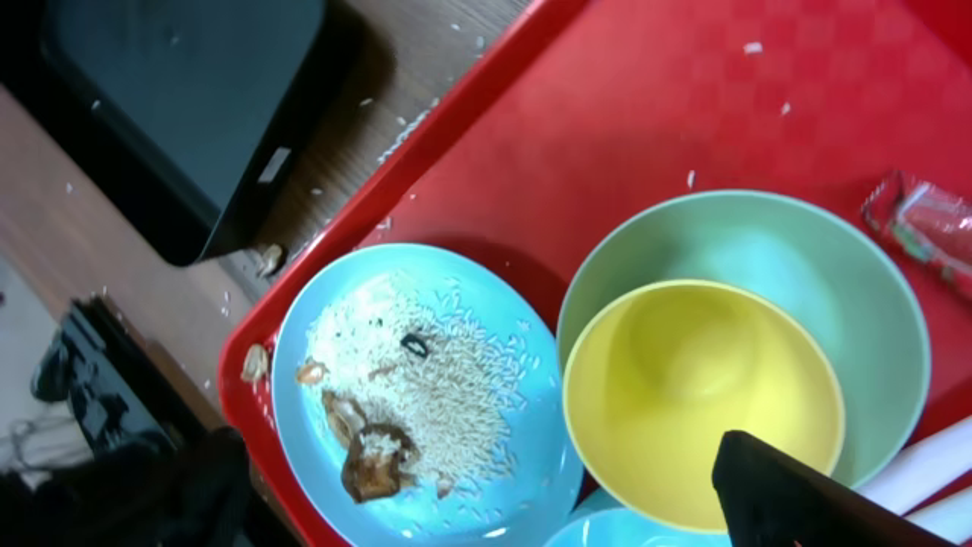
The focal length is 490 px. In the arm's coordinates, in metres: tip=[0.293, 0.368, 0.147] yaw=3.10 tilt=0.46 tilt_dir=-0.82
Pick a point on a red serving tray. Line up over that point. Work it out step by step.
Red serving tray: pixel (615, 99)
Where the gripper would land: (572, 333)
Error right in the picture ~ 0.009 m
Error up in the picture ~ 0.098 m
Picture right, in the arm's axes = (cos(yaw), sin(yaw)) = (cos(3.10), sin(3.10)) = (-0.999, 0.042)
Picture up, in the arm's axes = (-sin(yaw), cos(yaw)) = (-0.042, -0.999)
Move = error right * picture right + error up * picture up = 0.009 * (-0.999, 0.042) + 0.098 * (-0.042, -0.999) = (-0.013, -0.098) m
New position = tip + move = (0.293, 0.368) + (-0.013, -0.098) = (0.280, 0.270) m
Distance to move = sqrt((-0.013)**2 + (-0.098)**2) = 0.099 m
Lined up to begin with (within 0.02 m)? 0.099 >= 0.02, so no
